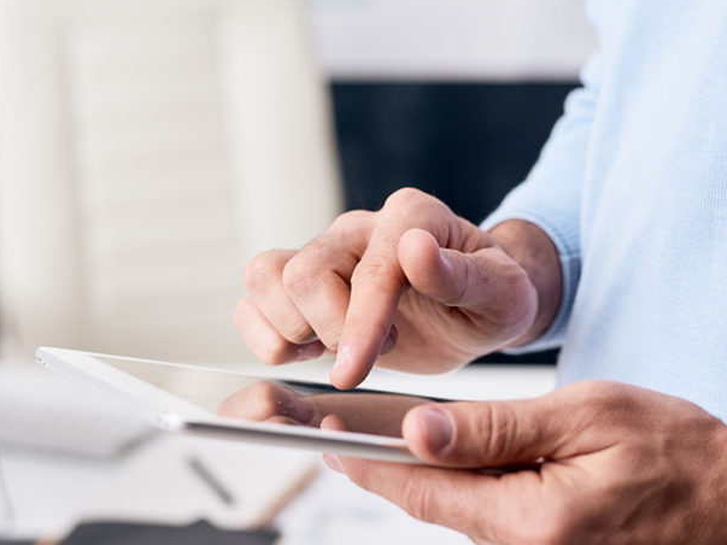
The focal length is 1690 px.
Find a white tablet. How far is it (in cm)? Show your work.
Location: (247, 402)
Opposite edges: (35, 358), (398, 432)
Apparent span = √((398 - 35)² + (432 - 358)²) = 370 px
Actual span ≈ 14.4 cm
Depth = focal length · actual span / apparent span = 1690 · 14.4 / 370 = 65.8 cm
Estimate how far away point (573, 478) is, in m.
0.621
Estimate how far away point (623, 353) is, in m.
0.783
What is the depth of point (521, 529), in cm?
62.3
